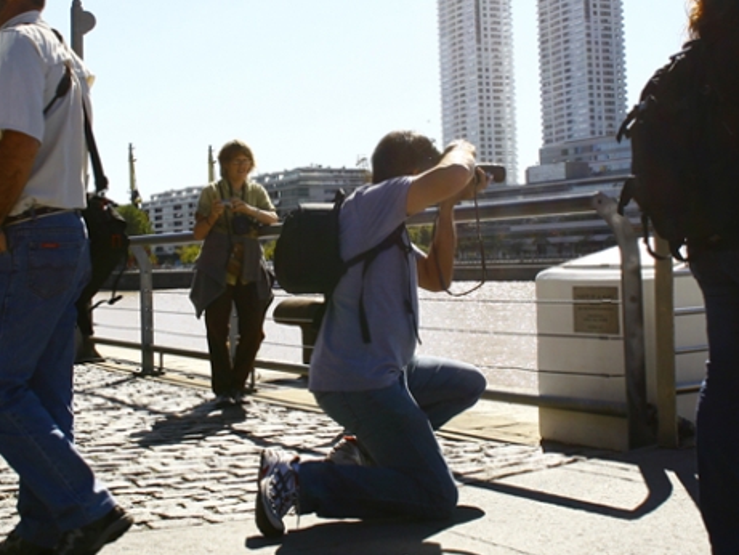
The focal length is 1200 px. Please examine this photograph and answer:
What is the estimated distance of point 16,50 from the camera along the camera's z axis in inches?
125

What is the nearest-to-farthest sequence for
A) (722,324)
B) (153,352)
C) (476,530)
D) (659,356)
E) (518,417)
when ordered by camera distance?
(722,324), (476,530), (659,356), (518,417), (153,352)

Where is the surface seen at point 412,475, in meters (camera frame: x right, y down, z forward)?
(0.14, 0.64, 3.92)

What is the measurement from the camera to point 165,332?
9.64 metres

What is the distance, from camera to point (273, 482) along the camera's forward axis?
3.80 metres

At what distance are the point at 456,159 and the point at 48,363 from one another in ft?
4.50

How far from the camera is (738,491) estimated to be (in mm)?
3223

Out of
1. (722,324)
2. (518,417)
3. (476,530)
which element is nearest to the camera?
(722,324)

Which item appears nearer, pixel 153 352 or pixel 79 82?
pixel 79 82

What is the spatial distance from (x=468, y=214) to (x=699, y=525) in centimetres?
229

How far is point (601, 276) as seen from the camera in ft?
17.4

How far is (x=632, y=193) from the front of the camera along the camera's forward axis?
129 inches

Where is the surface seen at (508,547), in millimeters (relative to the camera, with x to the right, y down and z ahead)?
(405, 785, 3556)

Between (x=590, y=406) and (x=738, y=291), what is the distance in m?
2.15

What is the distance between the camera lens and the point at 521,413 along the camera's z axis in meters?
6.86

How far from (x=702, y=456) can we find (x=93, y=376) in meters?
7.02

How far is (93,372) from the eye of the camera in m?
9.85

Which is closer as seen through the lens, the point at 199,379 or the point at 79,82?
the point at 79,82

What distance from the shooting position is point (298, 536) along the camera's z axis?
151 inches

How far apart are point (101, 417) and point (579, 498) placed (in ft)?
11.6

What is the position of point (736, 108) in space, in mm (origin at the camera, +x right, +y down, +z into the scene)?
(916, -423, 3014)

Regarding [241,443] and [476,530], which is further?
[241,443]

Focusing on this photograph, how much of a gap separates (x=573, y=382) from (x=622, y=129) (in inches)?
90.1
